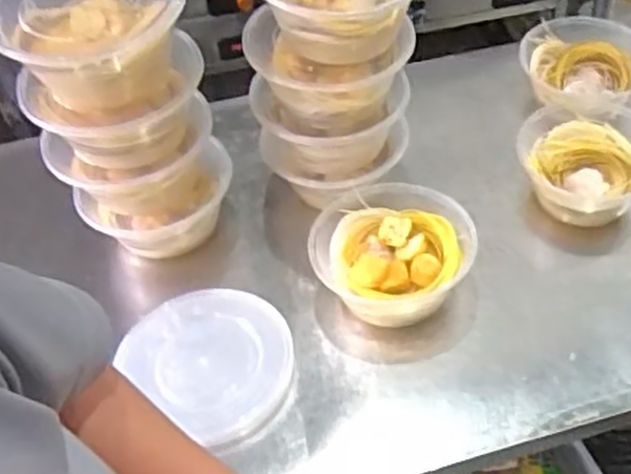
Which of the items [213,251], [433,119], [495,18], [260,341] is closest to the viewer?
[260,341]

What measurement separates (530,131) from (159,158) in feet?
1.424

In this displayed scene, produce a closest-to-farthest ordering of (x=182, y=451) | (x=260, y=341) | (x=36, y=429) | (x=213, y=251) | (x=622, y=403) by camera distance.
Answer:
(x=36, y=429) → (x=182, y=451) → (x=622, y=403) → (x=260, y=341) → (x=213, y=251)

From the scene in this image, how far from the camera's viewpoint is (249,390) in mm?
758

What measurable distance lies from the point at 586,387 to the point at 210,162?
480mm

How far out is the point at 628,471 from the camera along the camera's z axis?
1.289m

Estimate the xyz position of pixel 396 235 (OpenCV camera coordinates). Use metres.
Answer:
(0.088, -0.001, 0.820)

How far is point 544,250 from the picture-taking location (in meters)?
0.867

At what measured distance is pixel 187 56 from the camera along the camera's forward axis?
0.797 metres

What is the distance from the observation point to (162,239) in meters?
0.873

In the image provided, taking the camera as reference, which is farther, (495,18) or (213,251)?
(495,18)

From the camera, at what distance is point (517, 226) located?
887mm

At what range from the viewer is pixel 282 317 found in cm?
80.3

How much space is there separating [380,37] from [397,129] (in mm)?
169

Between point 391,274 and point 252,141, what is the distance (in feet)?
1.054

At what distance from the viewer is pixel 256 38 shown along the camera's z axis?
0.792 metres

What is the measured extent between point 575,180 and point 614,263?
114 mm

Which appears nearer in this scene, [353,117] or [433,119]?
[353,117]

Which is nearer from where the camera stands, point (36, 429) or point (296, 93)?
point (36, 429)

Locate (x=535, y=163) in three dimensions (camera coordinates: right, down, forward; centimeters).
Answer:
(26.3, -8.8, 88.9)

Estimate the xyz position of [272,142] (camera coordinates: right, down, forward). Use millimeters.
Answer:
(-47, -105, 861)

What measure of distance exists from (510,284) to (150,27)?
44.9 cm

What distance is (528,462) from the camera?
1.240 m
